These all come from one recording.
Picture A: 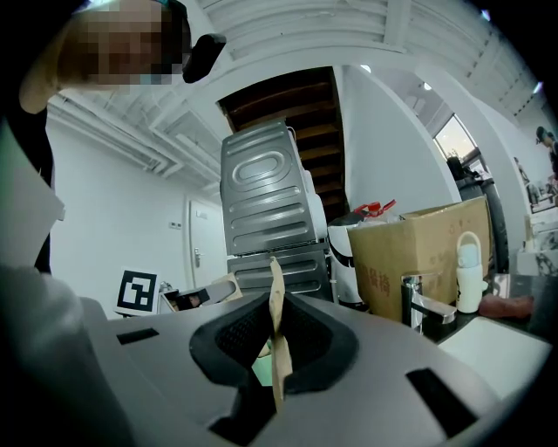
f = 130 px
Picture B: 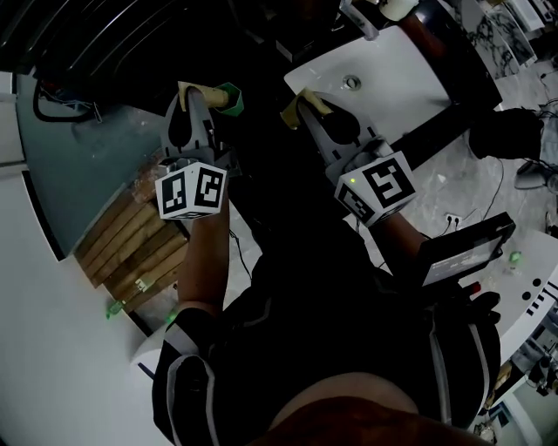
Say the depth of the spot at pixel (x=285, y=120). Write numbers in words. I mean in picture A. Seventy-three centimetres
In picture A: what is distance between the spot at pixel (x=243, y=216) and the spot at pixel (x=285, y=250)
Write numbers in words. Twenty-eight centimetres
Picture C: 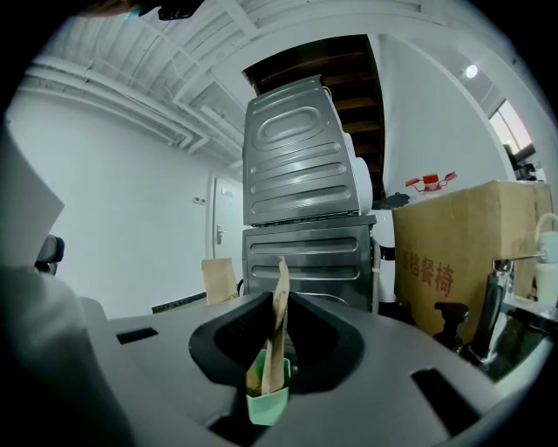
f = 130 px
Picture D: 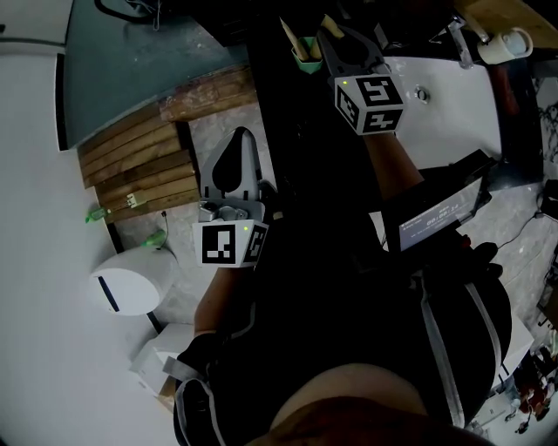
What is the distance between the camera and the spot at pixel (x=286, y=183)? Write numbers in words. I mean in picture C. Fifty centimetres
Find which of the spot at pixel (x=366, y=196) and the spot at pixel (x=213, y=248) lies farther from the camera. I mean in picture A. The spot at pixel (x=213, y=248)
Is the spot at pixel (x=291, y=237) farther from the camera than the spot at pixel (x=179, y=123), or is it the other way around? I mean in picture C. The spot at pixel (x=179, y=123)
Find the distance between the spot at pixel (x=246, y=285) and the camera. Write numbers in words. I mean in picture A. Sixty-two centimetres
